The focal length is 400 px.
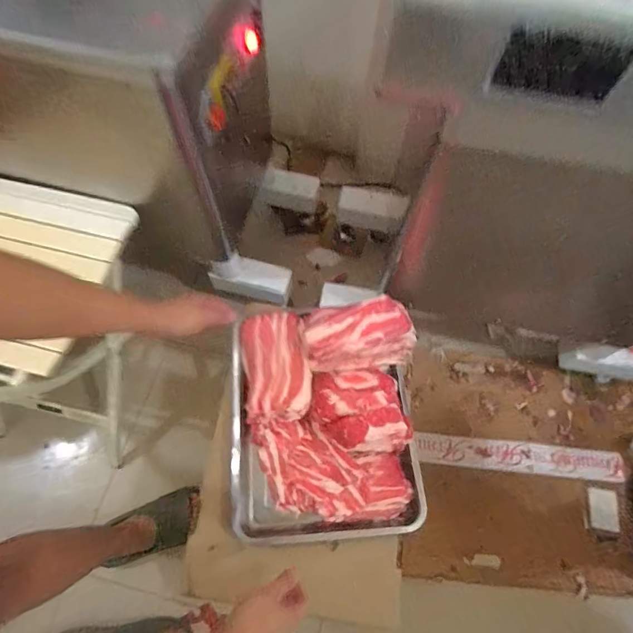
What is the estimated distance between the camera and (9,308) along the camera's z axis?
0.408 m

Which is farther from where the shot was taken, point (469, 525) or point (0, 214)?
point (469, 525)

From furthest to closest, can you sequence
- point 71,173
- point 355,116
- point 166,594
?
point 355,116 → point 71,173 → point 166,594

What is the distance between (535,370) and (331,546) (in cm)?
81.1

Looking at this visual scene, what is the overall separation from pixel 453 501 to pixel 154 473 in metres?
0.775

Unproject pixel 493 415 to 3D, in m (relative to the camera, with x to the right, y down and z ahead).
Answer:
(0.506, 0.283, 1.152)

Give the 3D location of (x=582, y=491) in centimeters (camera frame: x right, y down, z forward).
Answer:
(72.2, 47.5, 109.5)

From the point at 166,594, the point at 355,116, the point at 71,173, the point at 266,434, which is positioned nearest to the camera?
the point at 266,434

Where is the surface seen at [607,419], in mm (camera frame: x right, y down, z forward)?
(827, 294, 1147)

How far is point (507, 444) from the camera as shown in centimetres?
111.9

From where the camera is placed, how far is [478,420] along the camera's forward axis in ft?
3.742

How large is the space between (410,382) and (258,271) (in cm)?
54.4

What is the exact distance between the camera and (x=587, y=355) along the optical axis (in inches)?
40.35

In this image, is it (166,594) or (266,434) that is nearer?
(266,434)

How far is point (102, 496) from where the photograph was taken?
103.6 cm

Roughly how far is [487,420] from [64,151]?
4.486ft

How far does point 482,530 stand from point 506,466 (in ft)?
0.601

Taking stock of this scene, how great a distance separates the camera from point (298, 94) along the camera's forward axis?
135.3 cm

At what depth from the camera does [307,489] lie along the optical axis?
0.715 meters

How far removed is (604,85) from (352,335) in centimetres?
48.1

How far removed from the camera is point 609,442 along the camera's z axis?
3.673 feet

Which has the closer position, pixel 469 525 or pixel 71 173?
pixel 469 525

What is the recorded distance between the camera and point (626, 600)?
99.3cm
